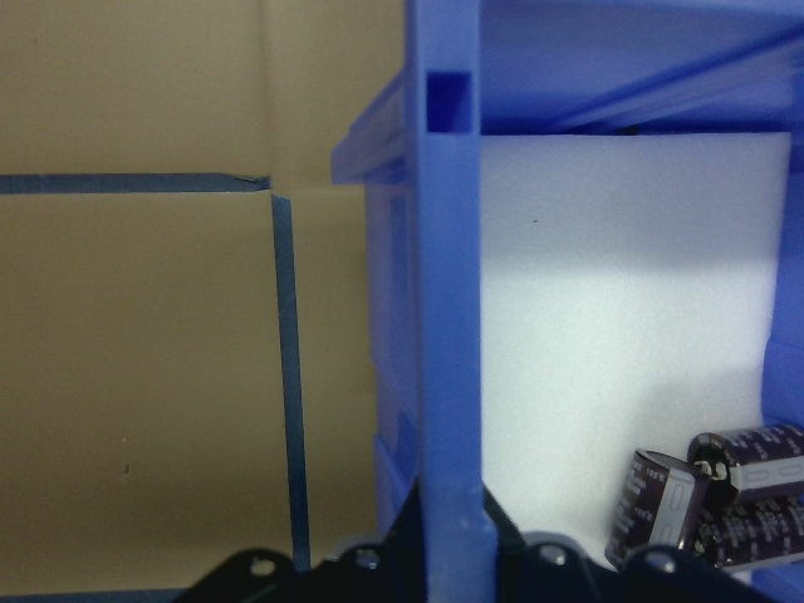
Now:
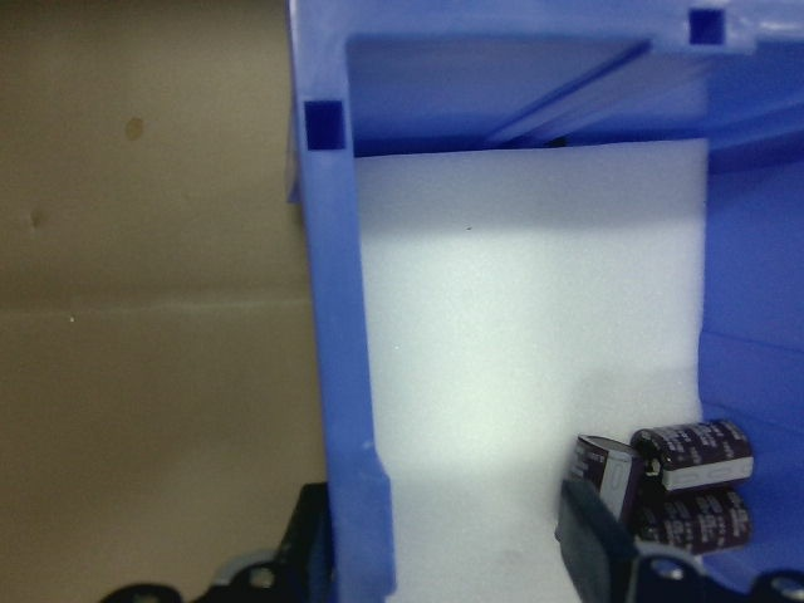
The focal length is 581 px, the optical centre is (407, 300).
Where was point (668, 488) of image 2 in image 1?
moved
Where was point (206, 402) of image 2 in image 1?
out of view
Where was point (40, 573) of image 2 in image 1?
out of view
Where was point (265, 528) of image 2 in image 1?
out of view
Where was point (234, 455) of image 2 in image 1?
out of view
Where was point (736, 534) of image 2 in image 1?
moved
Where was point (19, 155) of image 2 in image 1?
out of view
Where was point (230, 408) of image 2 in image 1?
out of view
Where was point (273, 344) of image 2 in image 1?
out of view
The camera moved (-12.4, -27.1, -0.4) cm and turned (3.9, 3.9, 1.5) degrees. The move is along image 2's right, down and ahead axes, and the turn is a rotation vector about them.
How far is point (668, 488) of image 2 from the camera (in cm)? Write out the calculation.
In image 1: it moved, so can't triangulate
Depth by eye ≈ 23.7 cm
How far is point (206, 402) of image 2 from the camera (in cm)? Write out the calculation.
In image 1: out of view, so can't triangulate
Depth by eye ≈ 27.2 cm
